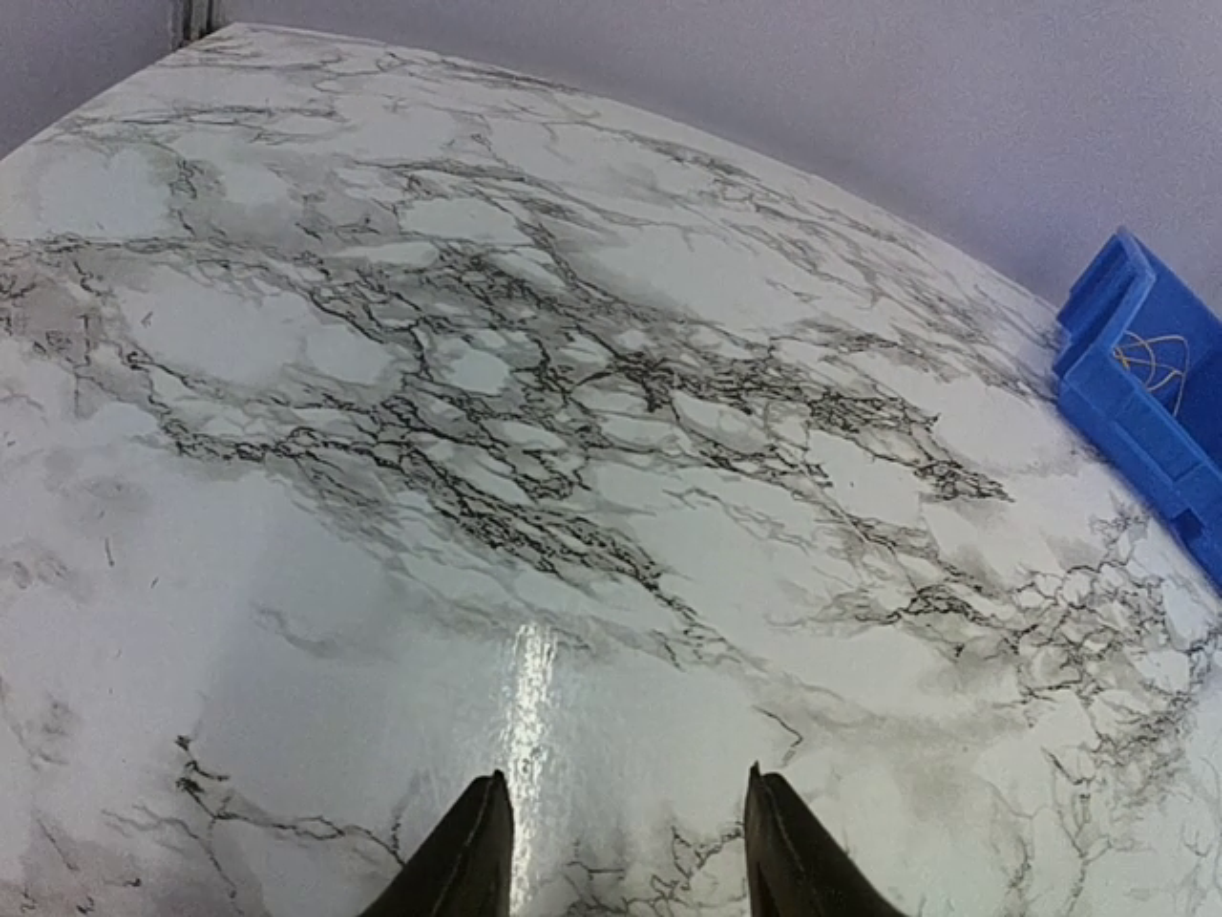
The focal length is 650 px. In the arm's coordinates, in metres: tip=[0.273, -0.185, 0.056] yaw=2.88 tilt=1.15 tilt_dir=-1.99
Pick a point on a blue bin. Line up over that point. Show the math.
Blue bin: at (1131, 381)
Going straight down, the gripper lands at: (554, 840)
Offset right in the picture ≈ 0.332 m
Offset up in the picture ≈ 0.225 m
Picture right, in the arm's axes = (cos(yaw), sin(yaw)) = (cos(2.88), sin(2.88)) = (-0.966, 0.259)
Picture up, in the arm's axes = (-sin(yaw), cos(yaw)) = (-0.259, -0.966)
Move = offset right × picture right + offset up × picture up = 0.332 × (-0.966, 0.259) + 0.225 × (-0.259, -0.966) = (-0.379, -0.131) m
New position = tip + move = (0.273, -0.185) + (-0.379, -0.131) = (-0.106, -0.316) m
Distance to move = √((-0.379)² + (-0.131)²) = 0.401 m
Lined up before the move (within 0.02 m)? 0.401 ≥ 0.02, so no
